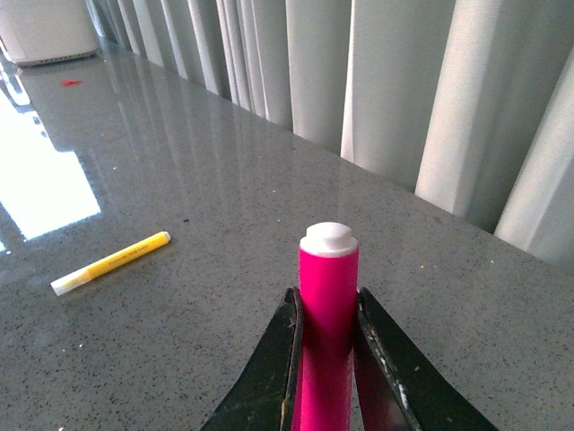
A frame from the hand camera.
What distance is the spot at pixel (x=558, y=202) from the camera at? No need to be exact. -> Approximately 37 cm.
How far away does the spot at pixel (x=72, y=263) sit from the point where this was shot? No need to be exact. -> Approximately 43 cm.
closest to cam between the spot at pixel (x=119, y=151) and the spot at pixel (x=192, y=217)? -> The spot at pixel (x=192, y=217).
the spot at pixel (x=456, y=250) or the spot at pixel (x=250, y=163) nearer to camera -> The spot at pixel (x=456, y=250).
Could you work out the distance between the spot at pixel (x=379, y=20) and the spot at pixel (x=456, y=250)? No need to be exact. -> Approximately 30 cm.
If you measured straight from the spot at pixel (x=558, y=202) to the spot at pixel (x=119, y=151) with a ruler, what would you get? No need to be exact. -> Approximately 69 cm.
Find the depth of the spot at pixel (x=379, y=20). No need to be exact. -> Approximately 45 cm.
